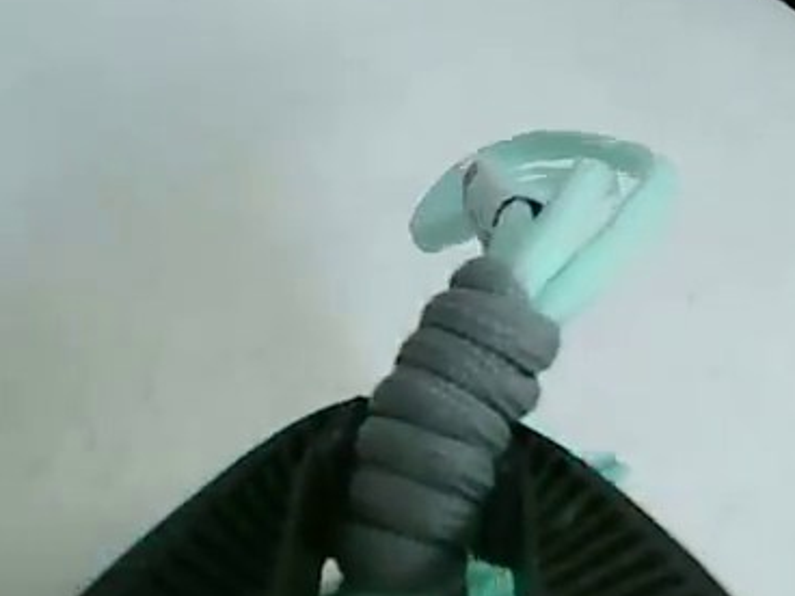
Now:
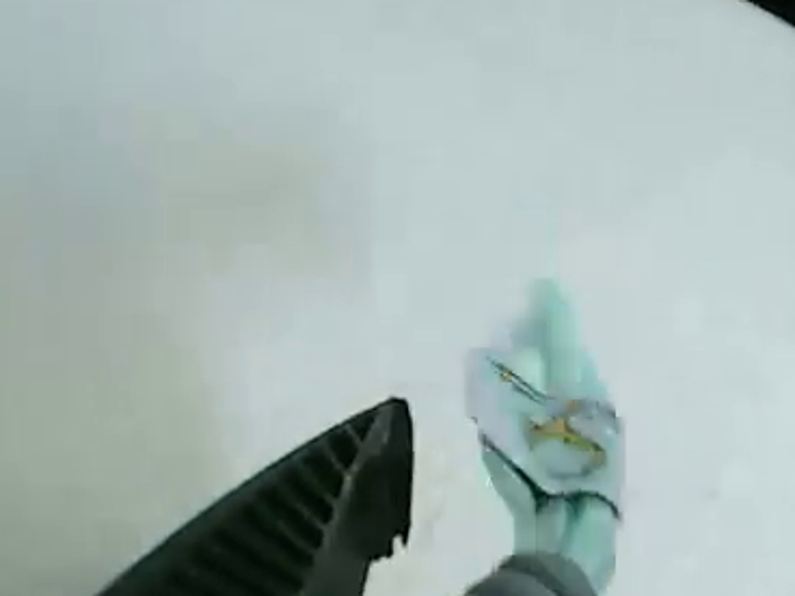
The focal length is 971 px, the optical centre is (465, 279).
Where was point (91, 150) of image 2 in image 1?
[274, 103]
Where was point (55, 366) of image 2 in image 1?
[223, 301]
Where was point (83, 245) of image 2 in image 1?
[259, 191]
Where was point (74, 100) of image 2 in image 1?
[263, 54]
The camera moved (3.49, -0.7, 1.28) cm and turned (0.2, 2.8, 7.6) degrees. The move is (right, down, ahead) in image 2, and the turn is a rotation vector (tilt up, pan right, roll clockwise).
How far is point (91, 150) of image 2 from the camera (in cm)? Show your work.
In image 1: (274, 103)
Lens distortion: small
Corrected for the turn = (274, 103) rotated by (-0.2, -2.8, -7.6) degrees = (203, 135)
Disparity in x = 203 - 91 = 112 px
Pixels from centre = 203 - 465 = -262 px
Depth = (focal length · move right - pixels from centre · move ahead) / disparity = (971 · 3.49 - (-262) · 1.28) / 112 = (3388.79 - (-335.36)) / 112 = 3724.15 / 112 = 33.3 cm
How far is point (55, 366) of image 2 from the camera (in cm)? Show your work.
In image 1: (223, 301)
Lens distortion: small
Corrected for the turn = (223, 301) rotated by (-0.2, -2.8, -7.6) degrees = (177, 340)
Disparity in x = 177 - 55 = 122 px
Pixels from centre = 177 - 465 = -288 px
Depth = (focal length · move right - pixels from centre · move ahead) / disparity = (971 · 3.49 - (-288) · 1.28) / 122 = (3388.79 - (-368.64)) / 122 = 3757.43 / 122 = 30.8 cm
